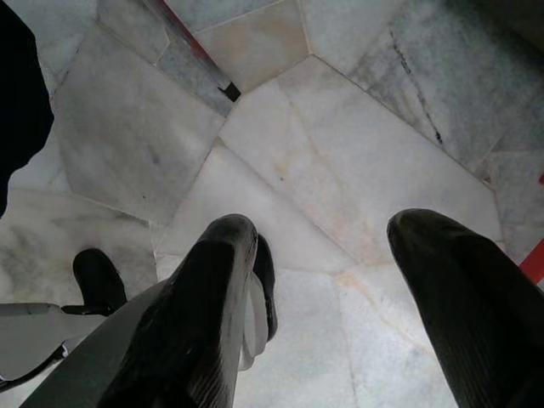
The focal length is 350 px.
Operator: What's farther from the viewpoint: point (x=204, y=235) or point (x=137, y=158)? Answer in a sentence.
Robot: That's point (x=137, y=158).
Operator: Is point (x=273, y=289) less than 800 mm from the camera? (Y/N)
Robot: Y.
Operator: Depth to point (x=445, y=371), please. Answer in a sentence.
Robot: It's about 76 mm away.
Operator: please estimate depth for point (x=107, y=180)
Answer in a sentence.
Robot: It's about 644 mm away.
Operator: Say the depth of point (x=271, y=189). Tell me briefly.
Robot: Approximately 635 mm.
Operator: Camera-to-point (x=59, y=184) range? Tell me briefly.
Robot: Maybe 647 mm.
